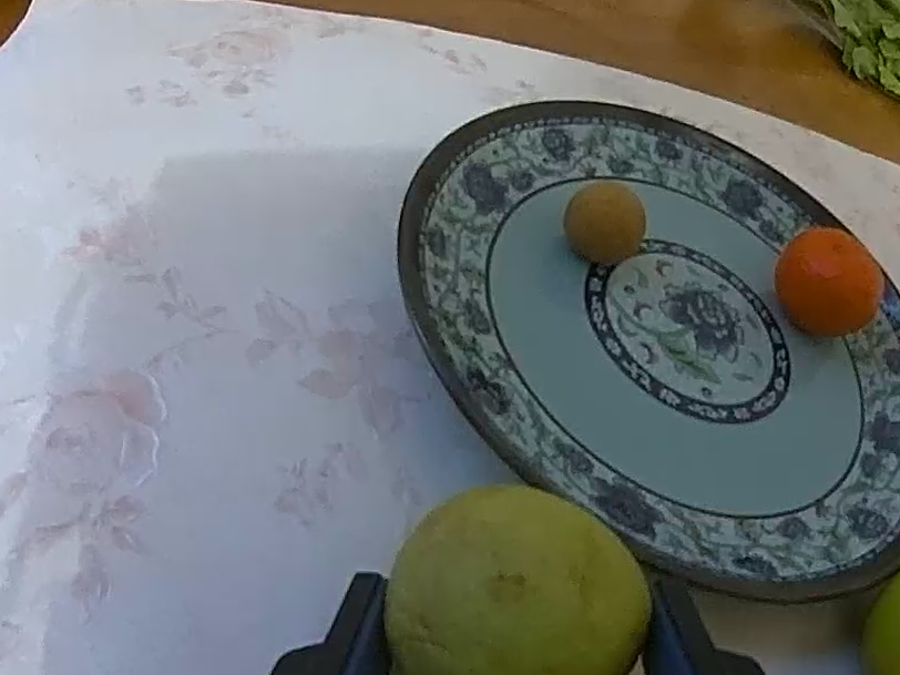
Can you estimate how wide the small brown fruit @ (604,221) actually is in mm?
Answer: 23 millimetres
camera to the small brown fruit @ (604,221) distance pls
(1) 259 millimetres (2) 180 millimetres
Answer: 2
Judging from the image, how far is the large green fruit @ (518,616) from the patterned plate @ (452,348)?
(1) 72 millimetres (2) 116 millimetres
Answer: 1
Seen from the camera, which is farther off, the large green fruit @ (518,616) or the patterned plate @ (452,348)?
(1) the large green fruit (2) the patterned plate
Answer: 2
